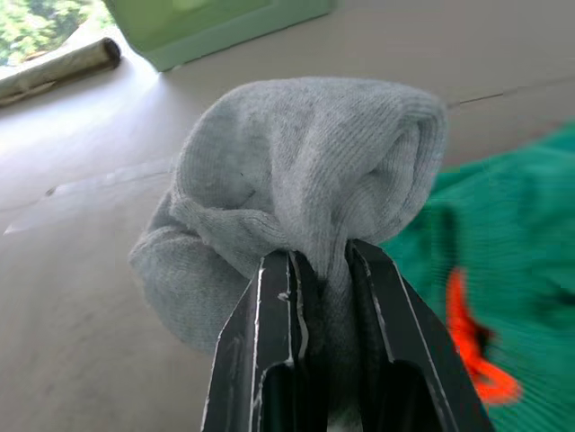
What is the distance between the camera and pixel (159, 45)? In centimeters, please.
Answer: 48
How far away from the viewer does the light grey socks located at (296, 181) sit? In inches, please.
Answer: 3
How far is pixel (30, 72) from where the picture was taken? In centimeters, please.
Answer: 56
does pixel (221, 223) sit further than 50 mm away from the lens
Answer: Yes
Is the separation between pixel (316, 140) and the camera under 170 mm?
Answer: Yes
